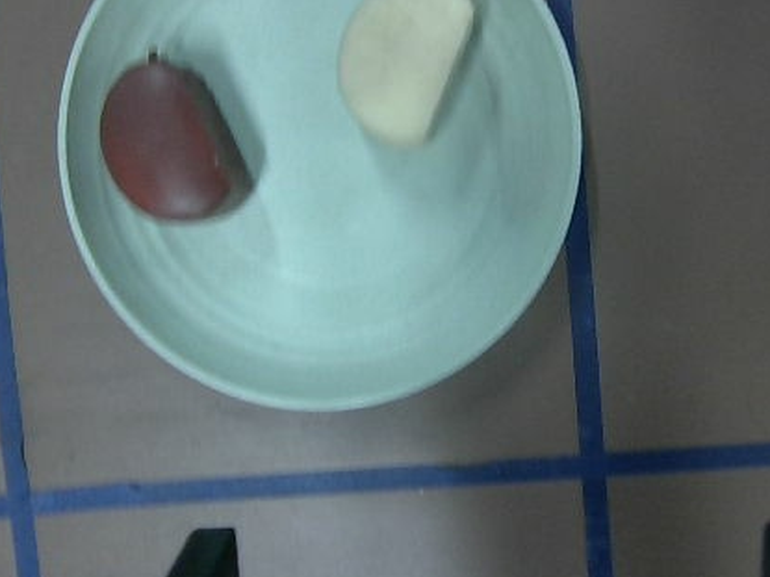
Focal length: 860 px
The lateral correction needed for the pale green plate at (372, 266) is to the left.
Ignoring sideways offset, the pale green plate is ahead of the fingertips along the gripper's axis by 19.3 cm.
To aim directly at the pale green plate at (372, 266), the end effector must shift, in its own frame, up.
